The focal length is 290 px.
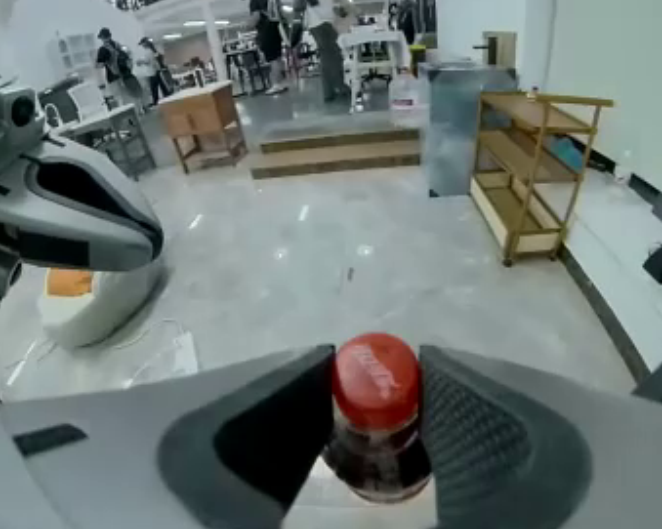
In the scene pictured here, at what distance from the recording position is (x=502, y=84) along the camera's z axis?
1298 mm

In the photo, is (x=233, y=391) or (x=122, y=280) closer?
(x=233, y=391)

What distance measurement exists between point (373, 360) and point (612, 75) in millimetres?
1592

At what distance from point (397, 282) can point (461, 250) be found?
1.325ft

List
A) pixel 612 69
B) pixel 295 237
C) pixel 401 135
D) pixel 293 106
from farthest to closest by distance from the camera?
pixel 293 106 → pixel 401 135 → pixel 295 237 → pixel 612 69

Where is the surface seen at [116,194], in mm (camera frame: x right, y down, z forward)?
(-136, -38, 165)

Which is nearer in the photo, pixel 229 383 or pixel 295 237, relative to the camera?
pixel 229 383

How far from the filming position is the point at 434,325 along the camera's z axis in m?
1.17

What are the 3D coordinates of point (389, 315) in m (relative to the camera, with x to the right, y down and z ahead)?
(0.247, 0.222, 1.261)

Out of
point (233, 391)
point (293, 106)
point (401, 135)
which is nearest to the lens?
point (233, 391)

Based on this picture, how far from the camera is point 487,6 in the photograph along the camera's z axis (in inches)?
57.05

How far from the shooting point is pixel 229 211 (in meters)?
2.21

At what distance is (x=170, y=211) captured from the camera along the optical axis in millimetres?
2395

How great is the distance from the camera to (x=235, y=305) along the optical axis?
4.809 feet

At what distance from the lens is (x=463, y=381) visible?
84 mm

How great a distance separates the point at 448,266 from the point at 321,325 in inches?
26.46

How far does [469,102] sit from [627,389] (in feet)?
5.26

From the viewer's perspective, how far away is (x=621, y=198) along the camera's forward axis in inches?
35.09

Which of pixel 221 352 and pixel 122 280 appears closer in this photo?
pixel 221 352

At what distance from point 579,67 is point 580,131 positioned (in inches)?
21.91

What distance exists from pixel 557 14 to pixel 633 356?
175.2 cm

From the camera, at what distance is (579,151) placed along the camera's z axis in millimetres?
1105

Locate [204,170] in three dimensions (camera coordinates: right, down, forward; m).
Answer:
(-1.406, -0.974, 3.039)
